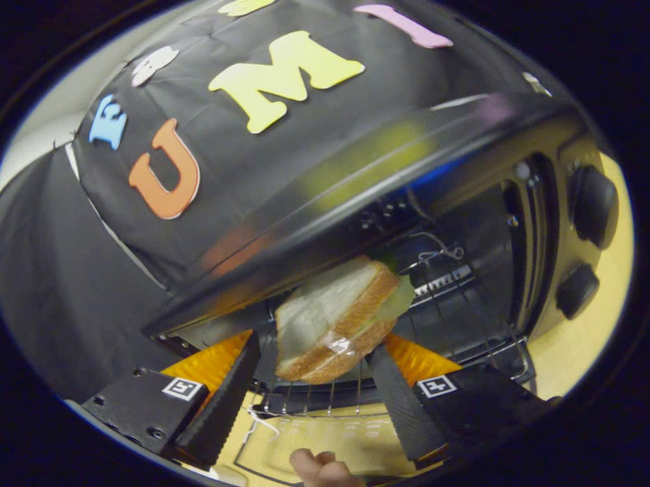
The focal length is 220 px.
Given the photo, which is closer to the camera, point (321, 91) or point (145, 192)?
point (321, 91)

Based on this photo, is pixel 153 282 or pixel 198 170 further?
pixel 153 282

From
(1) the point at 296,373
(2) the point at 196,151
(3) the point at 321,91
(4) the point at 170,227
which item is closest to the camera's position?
(1) the point at 296,373

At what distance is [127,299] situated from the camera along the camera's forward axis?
0.541 m

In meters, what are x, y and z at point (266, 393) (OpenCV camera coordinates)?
(-0.059, 0.181, 0.175)

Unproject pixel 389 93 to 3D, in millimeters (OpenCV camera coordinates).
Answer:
(150, -386, 367)

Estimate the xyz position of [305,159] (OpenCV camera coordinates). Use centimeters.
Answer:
(-4.1, -21.4, 46.1)

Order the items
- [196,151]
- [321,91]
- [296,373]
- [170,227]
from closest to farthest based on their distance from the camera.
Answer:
[296,373] → [321,91] → [196,151] → [170,227]

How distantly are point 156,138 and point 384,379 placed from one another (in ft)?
2.732

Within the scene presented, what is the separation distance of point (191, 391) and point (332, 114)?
53.5 cm

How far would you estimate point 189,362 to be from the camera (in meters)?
0.085

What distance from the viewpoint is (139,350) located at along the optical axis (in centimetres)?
48.1

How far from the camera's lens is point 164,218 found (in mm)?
577

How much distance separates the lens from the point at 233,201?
1.723ft

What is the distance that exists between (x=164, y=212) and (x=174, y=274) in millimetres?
274

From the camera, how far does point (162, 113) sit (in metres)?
0.437

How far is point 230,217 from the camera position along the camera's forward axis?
0.543m

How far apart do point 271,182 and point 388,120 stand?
0.313 meters

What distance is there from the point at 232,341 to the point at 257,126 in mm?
520

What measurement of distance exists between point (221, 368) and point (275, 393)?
0.135 metres

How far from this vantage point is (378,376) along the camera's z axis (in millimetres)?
103

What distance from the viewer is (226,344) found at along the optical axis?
0.115 m
